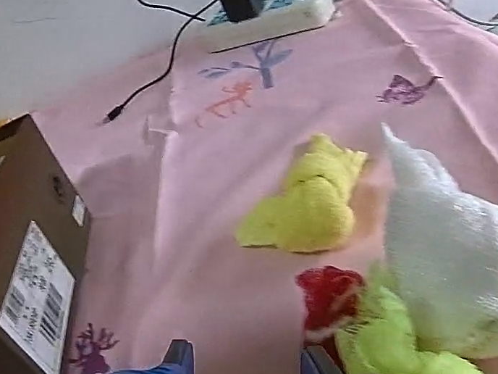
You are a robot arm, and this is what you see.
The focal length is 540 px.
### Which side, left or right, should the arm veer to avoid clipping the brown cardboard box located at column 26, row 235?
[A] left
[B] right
[B] right

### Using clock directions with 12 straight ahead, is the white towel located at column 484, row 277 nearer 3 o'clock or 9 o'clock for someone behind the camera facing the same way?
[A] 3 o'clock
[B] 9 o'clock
[A] 3 o'clock

